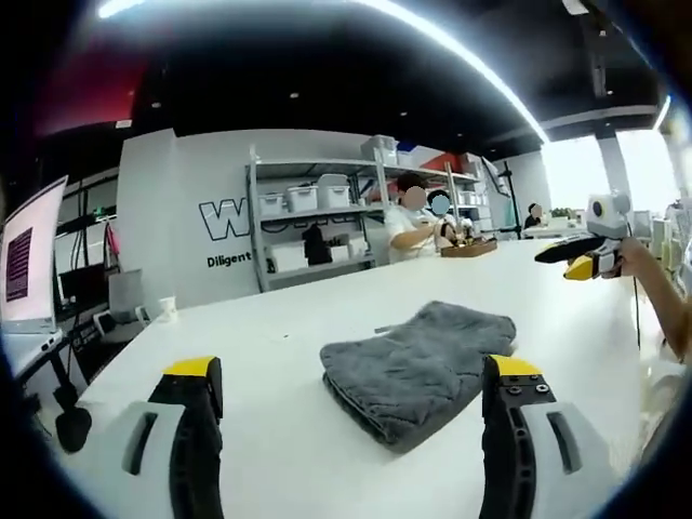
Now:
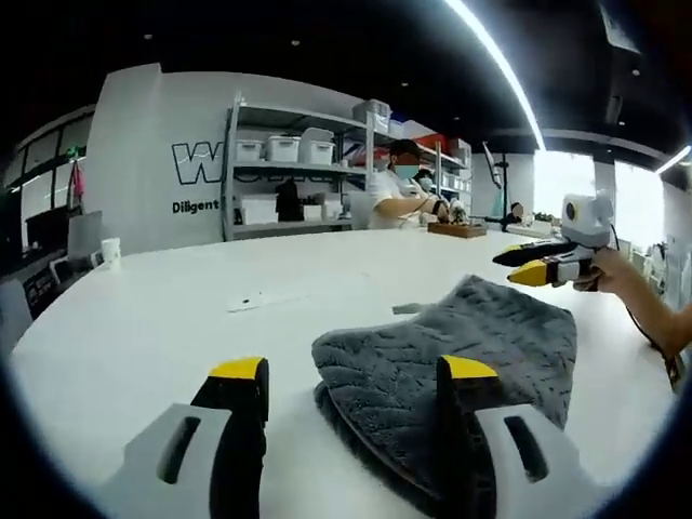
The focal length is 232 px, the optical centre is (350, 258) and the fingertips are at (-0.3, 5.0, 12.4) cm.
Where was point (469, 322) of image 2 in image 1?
[419, 333]
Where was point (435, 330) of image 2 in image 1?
[394, 340]
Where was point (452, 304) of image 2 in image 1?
[413, 323]
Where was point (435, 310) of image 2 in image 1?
[399, 328]
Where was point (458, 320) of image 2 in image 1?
[412, 333]
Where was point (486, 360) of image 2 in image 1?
[412, 355]
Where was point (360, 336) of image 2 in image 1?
[345, 345]
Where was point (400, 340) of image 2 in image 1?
[370, 346]
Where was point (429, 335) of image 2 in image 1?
[390, 343]
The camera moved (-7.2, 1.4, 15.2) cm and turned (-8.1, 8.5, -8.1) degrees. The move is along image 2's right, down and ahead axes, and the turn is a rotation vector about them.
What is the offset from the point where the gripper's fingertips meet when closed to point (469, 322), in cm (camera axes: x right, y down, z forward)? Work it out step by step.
Match in image 1: (419, 333)
Lens distortion: too large to triangulate
Depth by eye: about 19.1 cm
Right of the camera: about 11.2 cm
Down from the camera: about 6.0 cm
From the fingertips = (right, down, depth) - fingertips = (11.2, 6.0, 19.1) - (-0.3, 5.0, 12.4) = (11.5, 1.0, 6.7) cm
Between the fingers? no
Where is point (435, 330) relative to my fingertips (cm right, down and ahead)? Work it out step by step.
Match in image 1: (394, 340)
Lens distortion: small
With the camera's turn undone = (394, 340) rotated by (8.1, -8.5, 8.1) degrees = (349, 307)
Disparity in x = 349 - 435 = -86 px
Pixels from centre = 349 - 350 = -1 px
Depth = (focal length * move right - pixels from centre * move ahead) / disparity = (232 * (-7.2) - (-1) * 15.2) / (-86) = (-1670.4 - (-15.2)) / (-86) = -1655.2 / (-86) = 19.2 cm
Right of the camera: about 7.6 cm
Down from the camera: about 6.5 cm
From the fingertips = (right, down, depth) - fingertips = (7.6, 6.5, 19.2) - (-0.3, 5.0, 12.4) = (7.9, 1.5, 6.8) cm
Between the fingers? no
